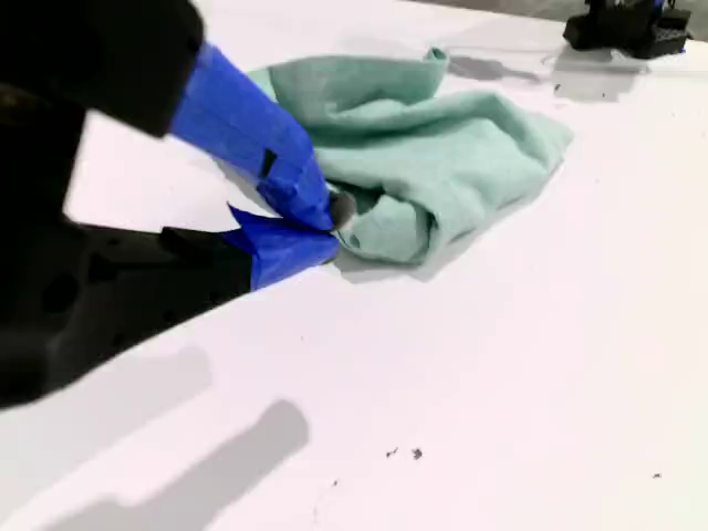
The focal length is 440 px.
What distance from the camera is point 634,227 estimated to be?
159 millimetres

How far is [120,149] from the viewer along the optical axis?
21.8cm

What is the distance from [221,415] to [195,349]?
0.084ft

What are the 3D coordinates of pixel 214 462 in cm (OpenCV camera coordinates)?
(-3.6, 4.8, 10.8)

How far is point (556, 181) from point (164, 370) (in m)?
0.163

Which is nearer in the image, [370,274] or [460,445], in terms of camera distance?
[460,445]

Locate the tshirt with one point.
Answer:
(454, 155)

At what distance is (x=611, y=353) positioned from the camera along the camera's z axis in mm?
124

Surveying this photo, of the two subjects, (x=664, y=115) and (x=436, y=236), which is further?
(x=664, y=115)

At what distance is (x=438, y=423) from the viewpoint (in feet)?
0.368

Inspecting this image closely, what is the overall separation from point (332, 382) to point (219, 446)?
3.3cm

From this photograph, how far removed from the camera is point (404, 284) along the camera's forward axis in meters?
0.146

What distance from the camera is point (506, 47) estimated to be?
0.280 meters

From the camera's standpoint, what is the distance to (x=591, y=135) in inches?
7.96

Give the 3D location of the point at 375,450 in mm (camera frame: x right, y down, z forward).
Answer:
(4, 45, 108)

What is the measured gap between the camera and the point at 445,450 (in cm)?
10.7

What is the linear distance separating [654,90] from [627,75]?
0.75 inches

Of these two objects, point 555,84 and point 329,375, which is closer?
point 329,375
